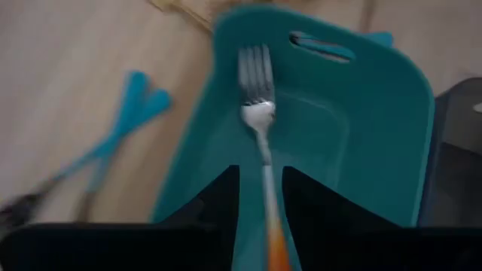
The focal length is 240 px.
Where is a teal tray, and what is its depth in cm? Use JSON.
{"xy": [350, 132], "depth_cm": 21.1}
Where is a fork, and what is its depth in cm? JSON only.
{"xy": [254, 71], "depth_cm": 19.8}
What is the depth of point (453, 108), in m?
0.191
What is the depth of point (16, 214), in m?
0.201
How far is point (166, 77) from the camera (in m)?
0.234
